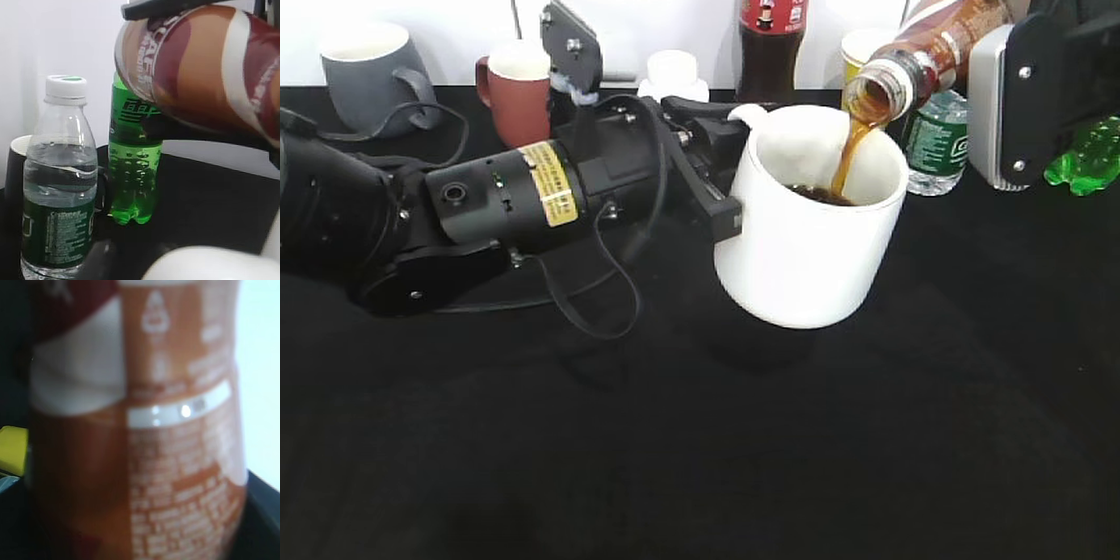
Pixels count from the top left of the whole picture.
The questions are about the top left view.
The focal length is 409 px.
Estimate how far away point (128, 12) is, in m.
0.190
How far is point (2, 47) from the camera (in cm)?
48.4
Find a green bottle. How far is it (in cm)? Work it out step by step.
Location: (133, 163)
Opposite edges: (107, 148), (160, 152)
Size in the image = √((160 - 107)² + (152 - 148)²) = 53 px
Actual size ≈ 6.3 cm
Depth = focal length · actual size / size in the image = 409 · 6.3 / 53 = 48.6 cm
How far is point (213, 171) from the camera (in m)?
0.681
